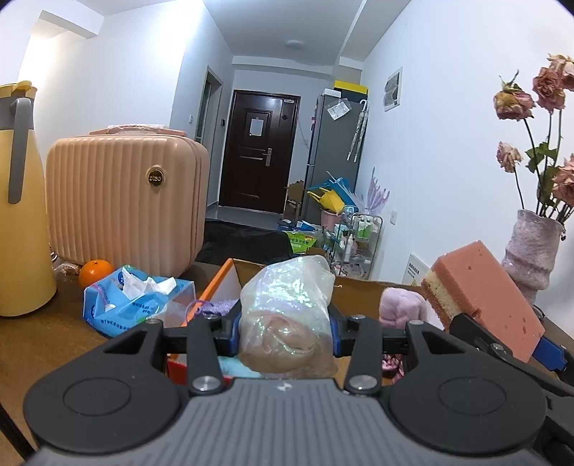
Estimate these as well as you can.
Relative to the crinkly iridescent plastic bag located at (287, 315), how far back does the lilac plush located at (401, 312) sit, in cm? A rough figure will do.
The lilac plush located at (401, 312) sits 18 cm further back.
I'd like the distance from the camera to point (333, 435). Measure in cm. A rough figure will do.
4 cm.
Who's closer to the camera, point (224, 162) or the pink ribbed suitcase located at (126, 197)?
The nearer one is the pink ribbed suitcase located at (126, 197).
